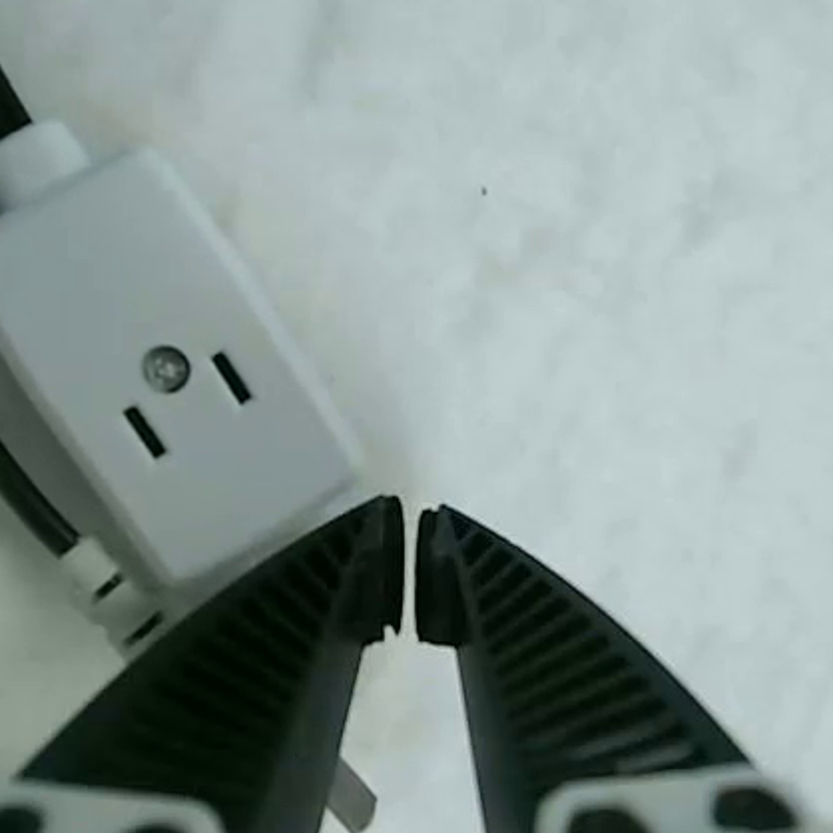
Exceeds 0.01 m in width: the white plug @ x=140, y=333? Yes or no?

Yes.

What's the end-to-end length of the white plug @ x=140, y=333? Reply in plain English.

I'd guess 0.061 m.

